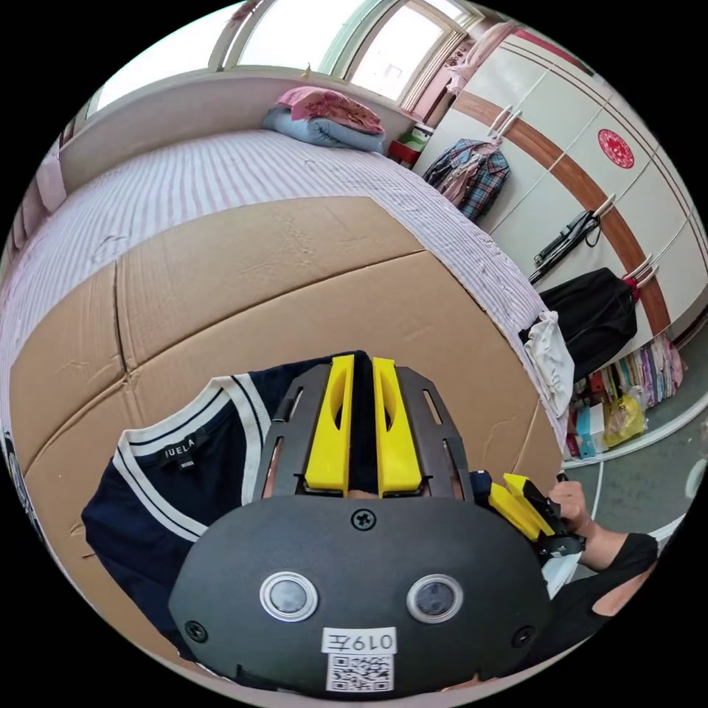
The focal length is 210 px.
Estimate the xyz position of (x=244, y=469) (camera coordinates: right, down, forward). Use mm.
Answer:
(-135, 132, 206)

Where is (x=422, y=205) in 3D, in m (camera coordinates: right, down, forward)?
(0.324, -0.757, 0.832)

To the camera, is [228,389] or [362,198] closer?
[228,389]

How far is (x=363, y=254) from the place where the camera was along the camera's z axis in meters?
0.449

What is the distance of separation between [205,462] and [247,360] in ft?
0.490

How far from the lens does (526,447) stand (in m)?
0.409

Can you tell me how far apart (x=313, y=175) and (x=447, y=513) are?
0.920 meters

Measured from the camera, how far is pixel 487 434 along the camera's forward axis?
14.69 inches

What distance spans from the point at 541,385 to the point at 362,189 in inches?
39.69

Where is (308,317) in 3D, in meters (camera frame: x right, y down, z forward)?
(-0.081, -0.069, 0.335)

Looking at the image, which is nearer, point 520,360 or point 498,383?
point 498,383

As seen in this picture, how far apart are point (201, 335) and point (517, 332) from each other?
927 millimetres

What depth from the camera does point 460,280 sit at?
1.841 feet

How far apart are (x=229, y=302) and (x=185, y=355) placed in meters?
0.110

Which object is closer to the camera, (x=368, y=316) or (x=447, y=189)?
(x=368, y=316)

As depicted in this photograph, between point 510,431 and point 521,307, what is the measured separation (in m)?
0.651

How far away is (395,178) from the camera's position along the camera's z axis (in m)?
0.893

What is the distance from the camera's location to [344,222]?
48.0cm

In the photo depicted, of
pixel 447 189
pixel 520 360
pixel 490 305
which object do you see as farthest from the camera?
pixel 447 189

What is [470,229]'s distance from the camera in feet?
3.072

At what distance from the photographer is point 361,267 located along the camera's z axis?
0.434 m

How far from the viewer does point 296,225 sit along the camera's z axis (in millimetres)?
413

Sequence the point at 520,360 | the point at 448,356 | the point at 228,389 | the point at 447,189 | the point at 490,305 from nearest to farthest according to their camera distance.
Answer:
1. the point at 228,389
2. the point at 448,356
3. the point at 520,360
4. the point at 490,305
5. the point at 447,189
